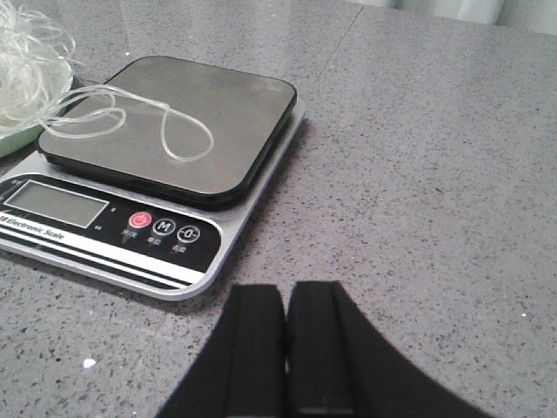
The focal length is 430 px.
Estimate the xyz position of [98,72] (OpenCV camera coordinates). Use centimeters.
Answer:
(-16.8, -12.0, 41.0)

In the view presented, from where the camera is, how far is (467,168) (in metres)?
0.33

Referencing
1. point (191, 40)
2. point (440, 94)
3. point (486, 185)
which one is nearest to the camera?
point (486, 185)

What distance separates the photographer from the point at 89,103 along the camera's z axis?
11.75 inches

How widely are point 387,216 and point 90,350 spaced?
0.619 feet

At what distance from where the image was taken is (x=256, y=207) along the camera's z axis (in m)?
0.28

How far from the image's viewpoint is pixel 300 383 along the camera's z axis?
75 millimetres

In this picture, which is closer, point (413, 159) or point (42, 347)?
point (42, 347)

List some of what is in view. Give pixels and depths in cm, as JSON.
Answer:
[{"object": "red button", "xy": [137, 222], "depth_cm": 23.7}, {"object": "scale", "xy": [157, 174], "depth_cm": 24.7}]

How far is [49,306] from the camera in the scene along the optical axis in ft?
0.72

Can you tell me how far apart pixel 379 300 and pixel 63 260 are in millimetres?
165

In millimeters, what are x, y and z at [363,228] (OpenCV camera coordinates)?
(56, 19, 273)

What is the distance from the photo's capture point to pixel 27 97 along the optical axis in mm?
315

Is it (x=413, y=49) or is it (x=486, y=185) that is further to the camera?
(x=413, y=49)

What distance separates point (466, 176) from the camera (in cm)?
31.8

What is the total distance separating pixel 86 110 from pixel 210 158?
10.0 centimetres

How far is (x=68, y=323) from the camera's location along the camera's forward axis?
0.21 metres

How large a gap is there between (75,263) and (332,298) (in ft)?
0.54
